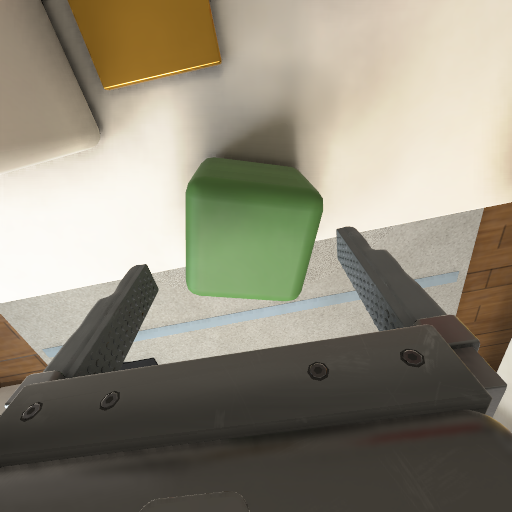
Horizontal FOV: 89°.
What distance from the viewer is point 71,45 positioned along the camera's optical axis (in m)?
0.18

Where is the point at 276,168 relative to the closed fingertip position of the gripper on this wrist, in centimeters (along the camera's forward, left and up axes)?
(5.5, -2.5, 7.3)

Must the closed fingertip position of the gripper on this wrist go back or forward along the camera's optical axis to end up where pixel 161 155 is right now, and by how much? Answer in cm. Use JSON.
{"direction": "forward", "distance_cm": 7.0}

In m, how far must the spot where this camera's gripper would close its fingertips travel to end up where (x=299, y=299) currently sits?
1.28

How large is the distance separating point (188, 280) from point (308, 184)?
0.353 feet

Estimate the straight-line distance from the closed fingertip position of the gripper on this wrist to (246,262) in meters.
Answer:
0.02

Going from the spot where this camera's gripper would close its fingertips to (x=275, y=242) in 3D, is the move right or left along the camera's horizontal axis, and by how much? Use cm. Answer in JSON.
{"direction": "right", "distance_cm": 2.1}

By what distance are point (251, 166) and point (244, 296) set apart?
10.0 centimetres

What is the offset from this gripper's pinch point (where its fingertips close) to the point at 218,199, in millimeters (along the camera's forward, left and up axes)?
(1, 14, 36)

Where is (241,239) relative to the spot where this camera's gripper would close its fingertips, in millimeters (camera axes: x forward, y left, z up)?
(15, 1, 13)

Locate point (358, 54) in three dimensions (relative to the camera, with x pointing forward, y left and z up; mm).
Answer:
(197, -78, 153)

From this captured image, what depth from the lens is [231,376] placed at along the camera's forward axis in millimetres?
62

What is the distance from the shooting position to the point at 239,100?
0.681 ft

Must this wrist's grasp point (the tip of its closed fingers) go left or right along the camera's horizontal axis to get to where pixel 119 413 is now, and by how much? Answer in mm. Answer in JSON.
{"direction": "left", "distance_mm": 23}

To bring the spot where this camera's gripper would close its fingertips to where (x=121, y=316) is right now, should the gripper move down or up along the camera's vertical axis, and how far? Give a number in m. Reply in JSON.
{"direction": "down", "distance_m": 0.025}

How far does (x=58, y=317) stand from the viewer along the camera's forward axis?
4.458 feet

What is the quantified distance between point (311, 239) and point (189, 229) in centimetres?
8.0

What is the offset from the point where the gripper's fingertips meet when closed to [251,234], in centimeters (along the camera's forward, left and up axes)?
(1.3, -0.5, 1.7)

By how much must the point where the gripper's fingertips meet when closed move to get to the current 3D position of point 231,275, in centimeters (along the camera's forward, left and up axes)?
(2.8, 0.9, -1.1)

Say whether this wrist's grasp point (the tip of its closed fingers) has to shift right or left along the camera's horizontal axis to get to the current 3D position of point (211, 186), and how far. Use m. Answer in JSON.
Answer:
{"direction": "left", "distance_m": 0.018}
